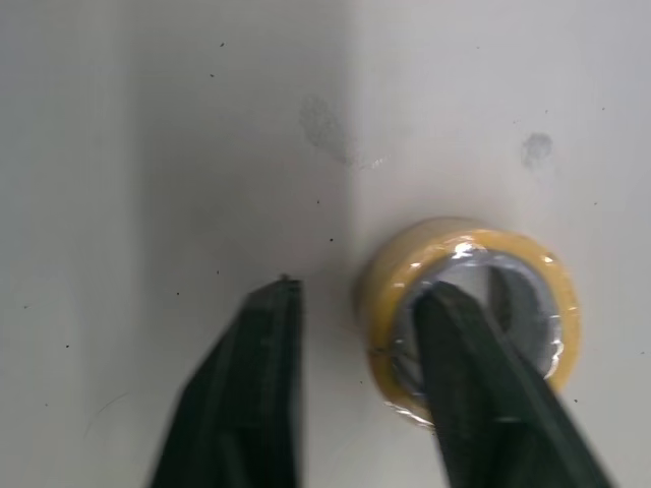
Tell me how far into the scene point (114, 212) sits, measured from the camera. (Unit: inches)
Approx. 3.7 inches
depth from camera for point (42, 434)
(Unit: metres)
Approx. 0.100 metres
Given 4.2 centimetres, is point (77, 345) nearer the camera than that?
No
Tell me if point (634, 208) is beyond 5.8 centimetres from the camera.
Yes
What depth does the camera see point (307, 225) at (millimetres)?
Approx. 97 millimetres
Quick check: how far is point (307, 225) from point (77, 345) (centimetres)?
Approx. 6.4 centimetres
